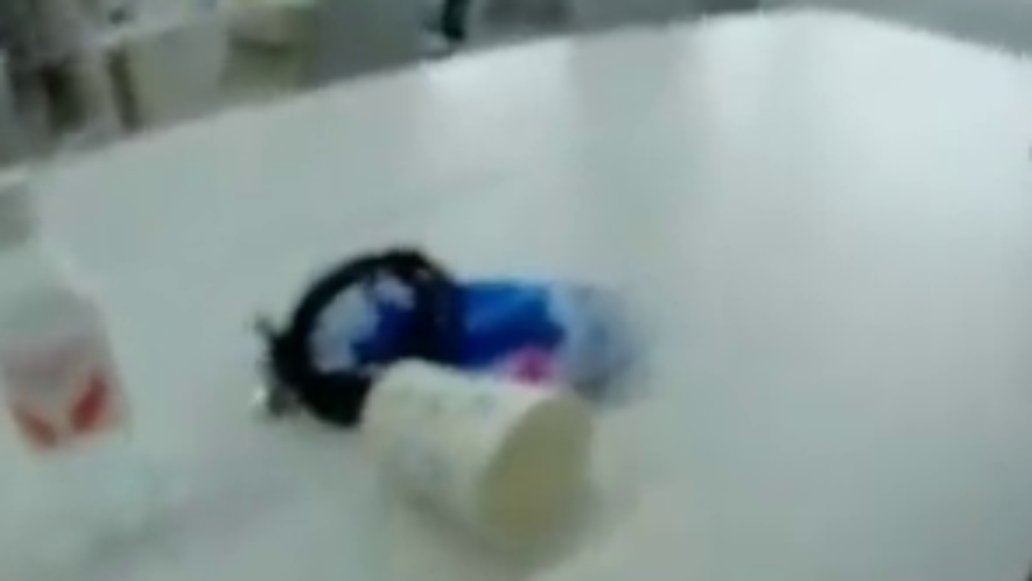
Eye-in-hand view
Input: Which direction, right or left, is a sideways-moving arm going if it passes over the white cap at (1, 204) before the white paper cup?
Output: Right.
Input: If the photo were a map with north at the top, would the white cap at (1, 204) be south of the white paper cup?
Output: No.
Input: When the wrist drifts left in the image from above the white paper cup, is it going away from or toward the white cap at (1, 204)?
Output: Toward.
